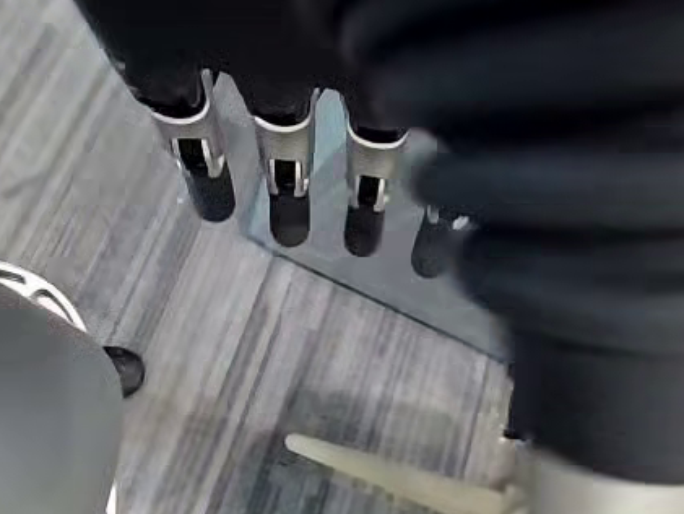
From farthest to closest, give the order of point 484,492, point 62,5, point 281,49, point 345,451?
1. point 62,5
2. point 345,451
3. point 484,492
4. point 281,49

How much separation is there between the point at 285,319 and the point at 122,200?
0.25 metres

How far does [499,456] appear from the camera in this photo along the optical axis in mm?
795

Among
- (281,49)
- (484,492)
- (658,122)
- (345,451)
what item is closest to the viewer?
(658,122)

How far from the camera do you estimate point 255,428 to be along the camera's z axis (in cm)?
65.2

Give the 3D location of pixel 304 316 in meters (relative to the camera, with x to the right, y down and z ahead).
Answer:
(-0.054, 0.088, 0.719)

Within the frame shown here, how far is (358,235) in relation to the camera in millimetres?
196

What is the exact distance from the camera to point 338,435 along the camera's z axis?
0.69m

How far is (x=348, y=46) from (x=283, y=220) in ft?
0.39

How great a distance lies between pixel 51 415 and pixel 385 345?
0.60 meters

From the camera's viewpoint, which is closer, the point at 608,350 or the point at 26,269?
the point at 608,350

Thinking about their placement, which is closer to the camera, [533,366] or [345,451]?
[533,366]

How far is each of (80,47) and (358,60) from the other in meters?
0.73

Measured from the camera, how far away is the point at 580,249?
0.07 metres

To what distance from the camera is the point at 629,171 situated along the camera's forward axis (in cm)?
6.3

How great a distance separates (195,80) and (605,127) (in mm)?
92

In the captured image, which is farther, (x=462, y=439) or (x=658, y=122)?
(x=462, y=439)

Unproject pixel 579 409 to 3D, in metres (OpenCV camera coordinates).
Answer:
(0.047, 0.030, 0.091)

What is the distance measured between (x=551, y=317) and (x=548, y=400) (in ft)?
0.08

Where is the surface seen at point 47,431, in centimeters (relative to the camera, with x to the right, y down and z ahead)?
(-10.7, 6.5, 18.9)

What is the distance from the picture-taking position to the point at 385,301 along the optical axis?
0.76m

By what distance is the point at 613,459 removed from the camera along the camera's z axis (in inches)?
3.69

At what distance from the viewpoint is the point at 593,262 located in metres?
0.07
